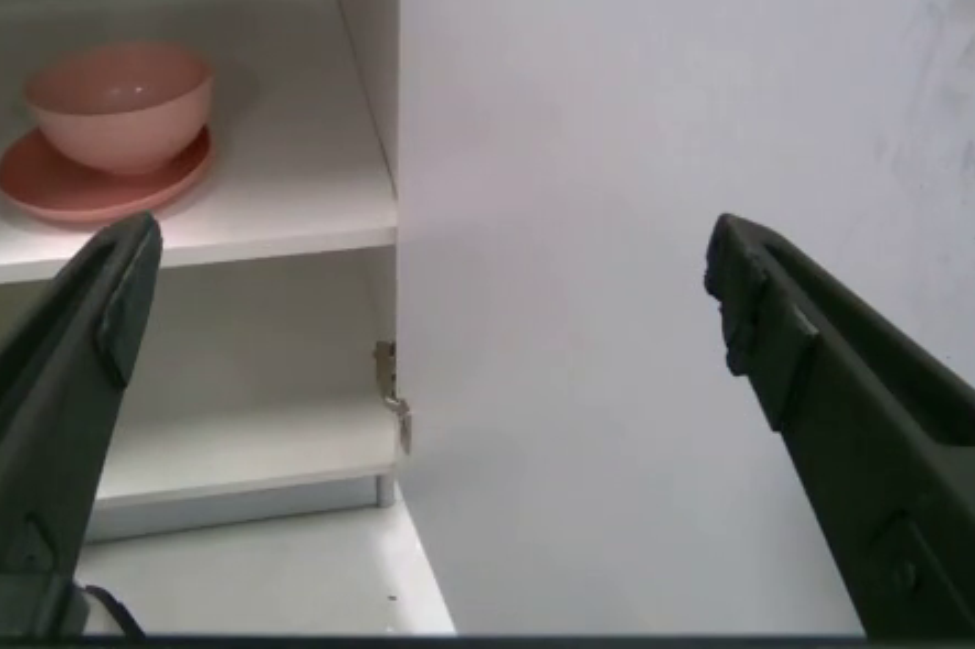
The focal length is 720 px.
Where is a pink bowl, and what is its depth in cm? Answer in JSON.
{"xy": [144, 117], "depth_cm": 49.4}
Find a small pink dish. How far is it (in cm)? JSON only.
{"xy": [62, 190], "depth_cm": 51.7}
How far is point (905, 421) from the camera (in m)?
0.077
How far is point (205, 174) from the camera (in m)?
0.549
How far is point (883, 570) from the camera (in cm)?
7.8
